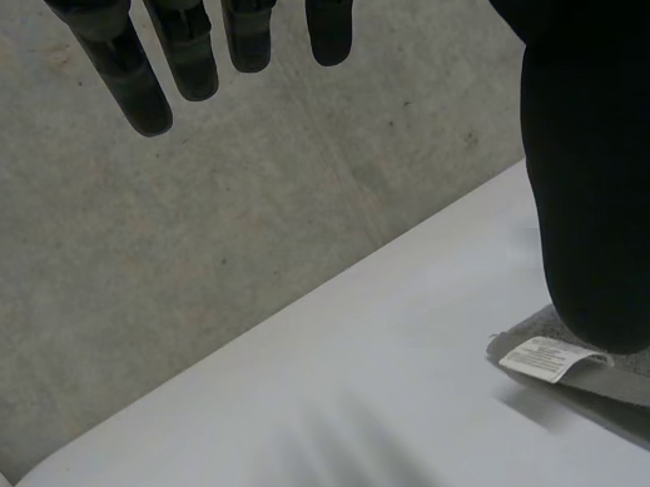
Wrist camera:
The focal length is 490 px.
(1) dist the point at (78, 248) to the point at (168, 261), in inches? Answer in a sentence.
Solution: It's about 4.2 in.
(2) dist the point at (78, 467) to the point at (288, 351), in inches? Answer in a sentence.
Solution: It's about 10.5 in.
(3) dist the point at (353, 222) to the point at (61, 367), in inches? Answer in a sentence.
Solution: It's about 16.7 in.
